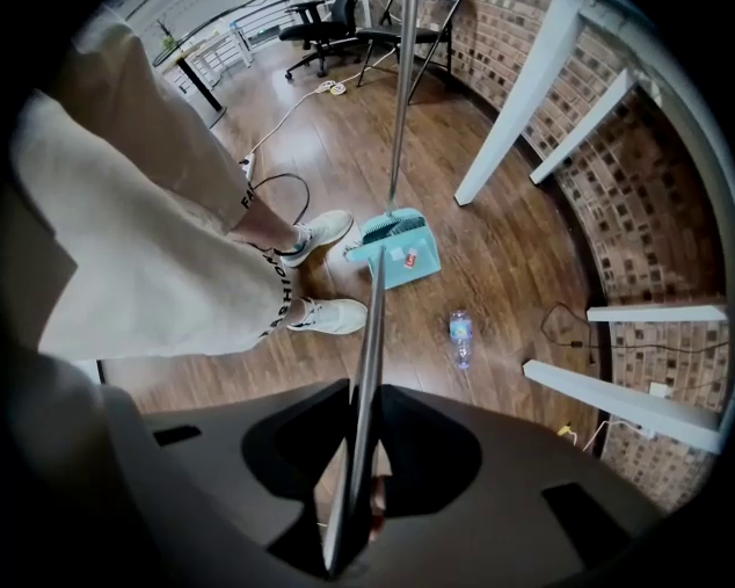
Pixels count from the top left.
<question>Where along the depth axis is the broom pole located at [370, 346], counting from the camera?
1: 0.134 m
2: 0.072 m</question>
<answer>1: 0.134 m</answer>
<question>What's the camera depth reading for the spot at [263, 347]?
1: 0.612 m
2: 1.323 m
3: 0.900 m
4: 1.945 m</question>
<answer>1: 0.612 m</answer>
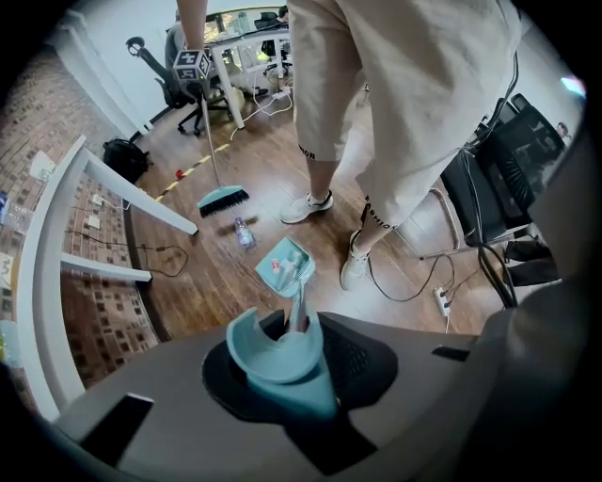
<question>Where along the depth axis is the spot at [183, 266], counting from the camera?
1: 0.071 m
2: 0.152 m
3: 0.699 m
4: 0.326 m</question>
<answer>3: 0.699 m</answer>
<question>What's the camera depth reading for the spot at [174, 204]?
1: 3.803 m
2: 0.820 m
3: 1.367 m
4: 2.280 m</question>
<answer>2: 0.820 m</answer>
